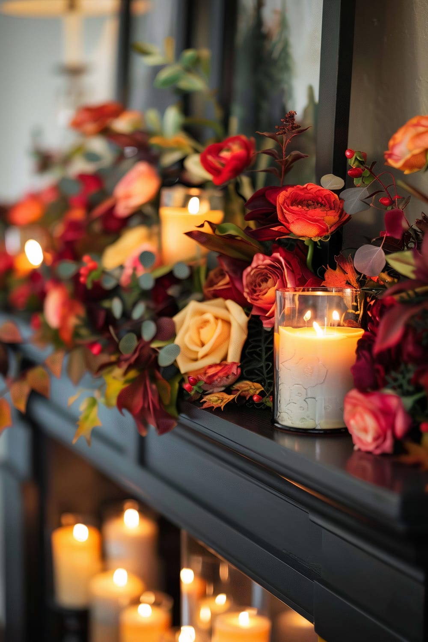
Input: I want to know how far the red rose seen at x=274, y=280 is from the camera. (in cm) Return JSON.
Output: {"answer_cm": 95.7}
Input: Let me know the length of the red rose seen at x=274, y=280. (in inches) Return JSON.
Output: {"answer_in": 2.7}
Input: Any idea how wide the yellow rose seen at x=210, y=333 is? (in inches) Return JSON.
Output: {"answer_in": 3.2}
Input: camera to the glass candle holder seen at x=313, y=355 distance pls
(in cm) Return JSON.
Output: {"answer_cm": 87.6}
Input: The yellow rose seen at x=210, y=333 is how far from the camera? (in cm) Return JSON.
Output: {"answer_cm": 98.3}
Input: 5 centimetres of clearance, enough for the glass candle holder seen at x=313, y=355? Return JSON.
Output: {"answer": false}
